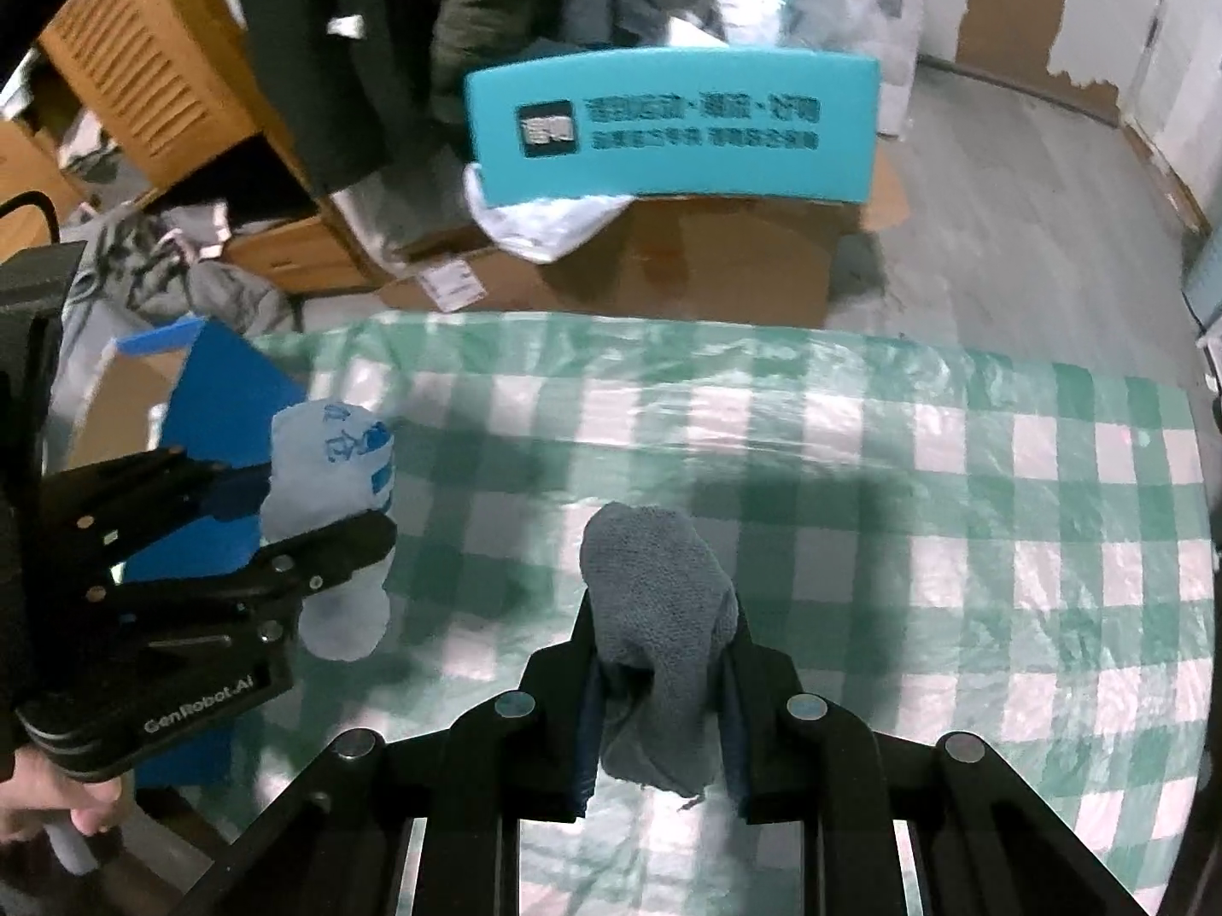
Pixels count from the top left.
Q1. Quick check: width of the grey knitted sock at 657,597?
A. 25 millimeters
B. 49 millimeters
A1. A

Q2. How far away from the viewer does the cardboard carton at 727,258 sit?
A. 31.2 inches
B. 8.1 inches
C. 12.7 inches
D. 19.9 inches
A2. D

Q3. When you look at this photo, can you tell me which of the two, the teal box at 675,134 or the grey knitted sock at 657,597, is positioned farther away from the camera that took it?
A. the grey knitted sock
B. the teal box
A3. B

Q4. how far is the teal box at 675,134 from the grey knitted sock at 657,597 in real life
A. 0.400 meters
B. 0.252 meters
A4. A

